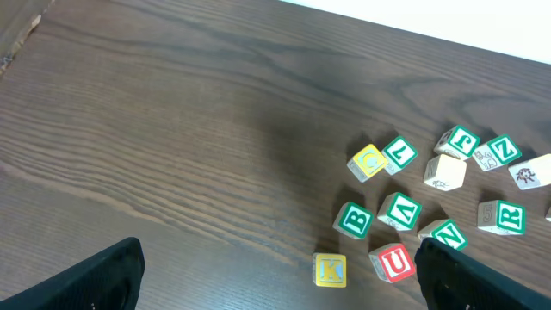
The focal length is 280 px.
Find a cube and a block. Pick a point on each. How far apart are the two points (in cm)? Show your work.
Cube: pixel (389, 257), depth ≈ 28.2 cm
Block: pixel (446, 168), depth ≈ 30.8 cm
Difference in the image plane ≈ 11.6 cm
Depth difference = 30.8 − 28.2 = 2.6 cm
Distance = √(difference in the image plane² + depth difference²) = √(11.6² + 2.6²) = 11.9 cm
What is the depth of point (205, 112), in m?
0.362
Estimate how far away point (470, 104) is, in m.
0.370
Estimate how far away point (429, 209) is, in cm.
32.8
